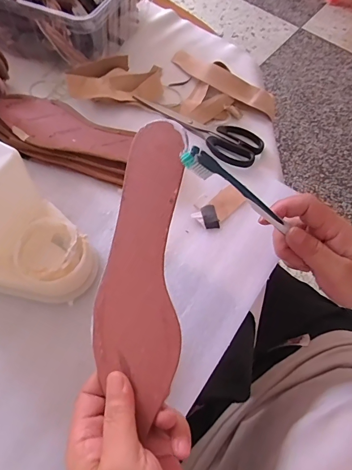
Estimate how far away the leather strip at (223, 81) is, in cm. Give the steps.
Endpoints: (175, 53), (275, 109)
Real size ≈ 17.7 cm
Size in pixels = √((275 - 175)² + (109 - 53)²) = 115 px
Focal length ≈ 350 px
Depth = focal length · real size / size in pixels = 350 · 17.7 / 115 = 53.9 cm
